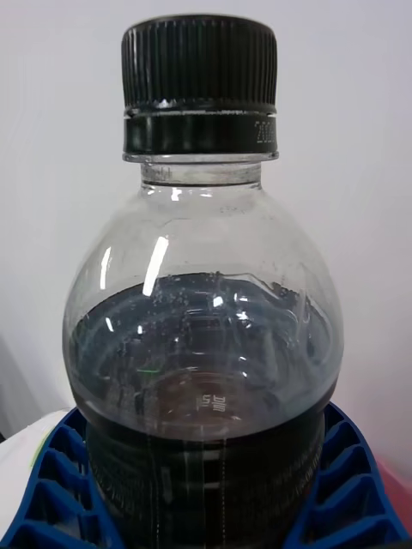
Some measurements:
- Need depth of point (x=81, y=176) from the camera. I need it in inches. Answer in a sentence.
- Point (x=81, y=176) lies at roughly 15.4 inches from the camera.
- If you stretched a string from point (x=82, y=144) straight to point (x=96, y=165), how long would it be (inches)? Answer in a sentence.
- The vector from point (x=82, y=144) to point (x=96, y=165) has a length of 1.1 inches.
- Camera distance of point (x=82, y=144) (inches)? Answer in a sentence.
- Looking through the camera, point (x=82, y=144) is about 14.6 inches away.
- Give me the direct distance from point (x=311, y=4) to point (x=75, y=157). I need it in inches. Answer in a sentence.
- Point (x=75, y=157) lies at a distance from point (x=311, y=4) of about 10.7 inches.
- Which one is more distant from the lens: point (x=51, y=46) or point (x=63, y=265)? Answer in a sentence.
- Between point (x=51, y=46) and point (x=63, y=265), the one lying at greater depth is point (x=63, y=265).
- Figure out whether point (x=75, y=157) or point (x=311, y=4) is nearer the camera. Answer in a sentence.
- Between point (x=75, y=157) and point (x=311, y=4), the nearer to the camera turns out to be point (x=311, y=4).
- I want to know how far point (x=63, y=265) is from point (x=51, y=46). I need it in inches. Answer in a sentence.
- The direct distance between point (x=63, y=265) and point (x=51, y=46) works out to 10.9 inches.
